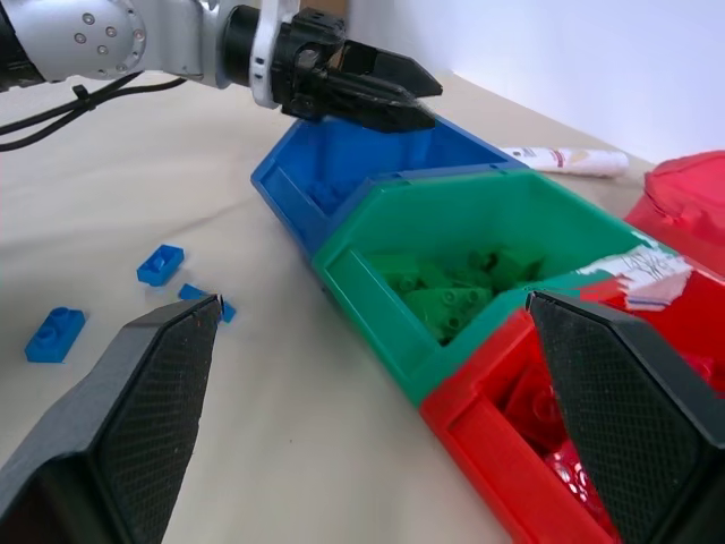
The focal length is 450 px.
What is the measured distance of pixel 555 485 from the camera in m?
0.17

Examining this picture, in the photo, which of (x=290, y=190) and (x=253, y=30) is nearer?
(x=253, y=30)

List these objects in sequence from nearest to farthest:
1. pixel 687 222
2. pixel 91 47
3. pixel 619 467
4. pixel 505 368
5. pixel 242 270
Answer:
pixel 619 467 < pixel 505 368 < pixel 91 47 < pixel 242 270 < pixel 687 222

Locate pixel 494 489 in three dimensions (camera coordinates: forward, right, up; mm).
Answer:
(179, 56, -88)

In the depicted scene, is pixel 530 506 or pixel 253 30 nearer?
pixel 530 506

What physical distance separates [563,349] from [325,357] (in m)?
0.18

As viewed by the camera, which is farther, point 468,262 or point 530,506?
point 468,262

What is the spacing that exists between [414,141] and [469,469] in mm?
296

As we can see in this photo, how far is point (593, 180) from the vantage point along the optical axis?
54.9cm

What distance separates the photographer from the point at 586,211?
0.964ft

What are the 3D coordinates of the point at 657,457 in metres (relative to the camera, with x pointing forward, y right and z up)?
(0.062, 0.042, -0.026)

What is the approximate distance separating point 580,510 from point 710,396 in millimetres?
124

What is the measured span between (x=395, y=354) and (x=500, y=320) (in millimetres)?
55

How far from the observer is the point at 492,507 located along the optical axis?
0.591 ft

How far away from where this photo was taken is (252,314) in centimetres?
27.7

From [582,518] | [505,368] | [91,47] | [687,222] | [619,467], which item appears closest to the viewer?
[619,467]

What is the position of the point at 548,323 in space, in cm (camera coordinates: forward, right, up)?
(9.5, 4.1, -1.1)

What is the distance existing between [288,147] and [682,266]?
27.1cm

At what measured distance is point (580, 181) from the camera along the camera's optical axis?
0.54 m

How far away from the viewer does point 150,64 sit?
0.866 feet

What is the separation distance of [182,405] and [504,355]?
0.15 m

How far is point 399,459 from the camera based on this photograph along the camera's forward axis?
0.689 feet

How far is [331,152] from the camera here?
0.37m
